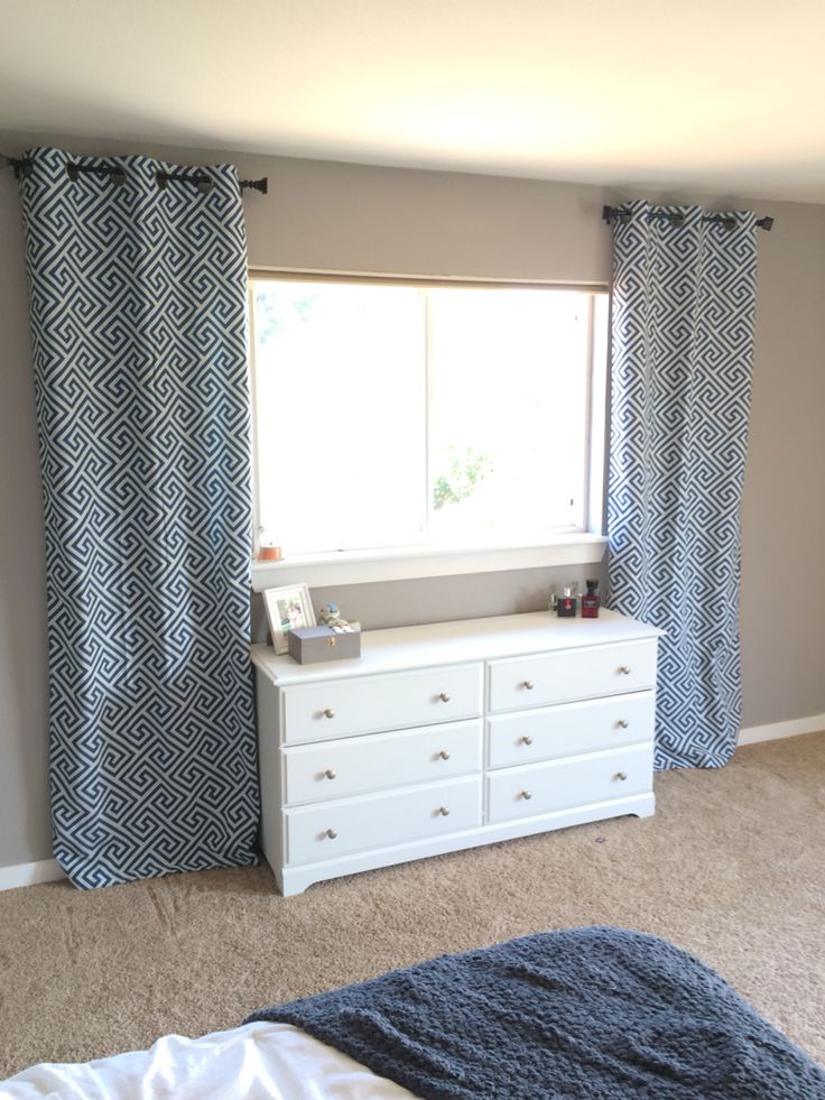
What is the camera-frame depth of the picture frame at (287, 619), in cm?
304.5
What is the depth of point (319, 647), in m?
2.914
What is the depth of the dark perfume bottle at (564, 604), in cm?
348.2
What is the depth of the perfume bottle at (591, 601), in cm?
348.0
